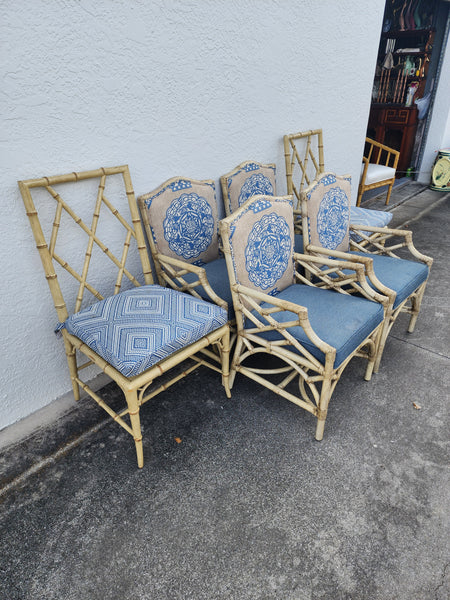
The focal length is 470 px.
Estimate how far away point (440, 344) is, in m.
2.104
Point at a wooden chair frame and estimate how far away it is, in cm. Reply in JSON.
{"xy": [73, 342], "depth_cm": 158.3}
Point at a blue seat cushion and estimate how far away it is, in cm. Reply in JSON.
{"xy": [144, 325], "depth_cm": 147.7}
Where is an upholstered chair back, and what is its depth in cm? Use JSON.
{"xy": [261, 243], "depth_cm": 169.6}
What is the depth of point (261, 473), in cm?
150.5
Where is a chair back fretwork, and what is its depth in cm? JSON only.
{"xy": [89, 232], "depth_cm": 161.9}
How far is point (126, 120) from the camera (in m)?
1.666
